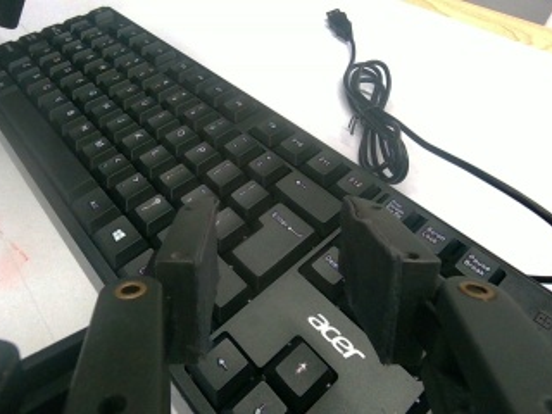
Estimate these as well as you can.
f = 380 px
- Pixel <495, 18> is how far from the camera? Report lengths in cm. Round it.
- 39 centimeters
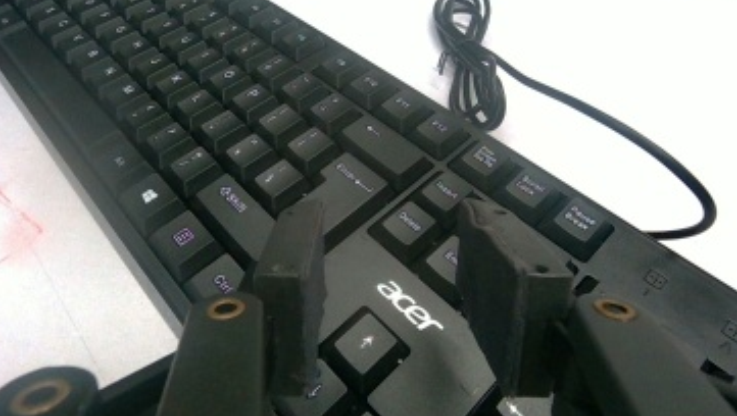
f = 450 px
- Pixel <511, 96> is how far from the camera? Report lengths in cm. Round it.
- 22 centimeters
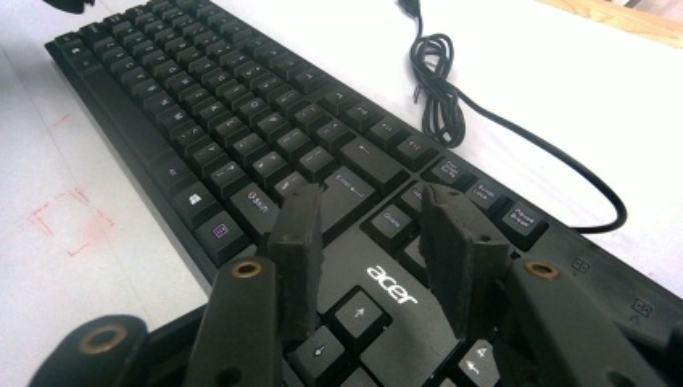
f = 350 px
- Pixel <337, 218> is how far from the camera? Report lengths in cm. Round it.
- 15 centimeters
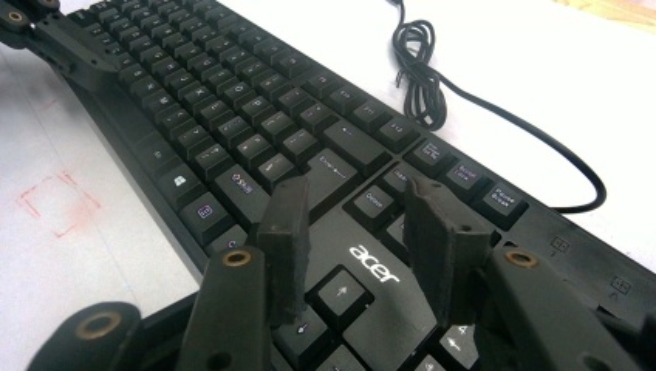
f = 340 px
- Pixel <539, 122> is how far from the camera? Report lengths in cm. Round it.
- 21 centimeters
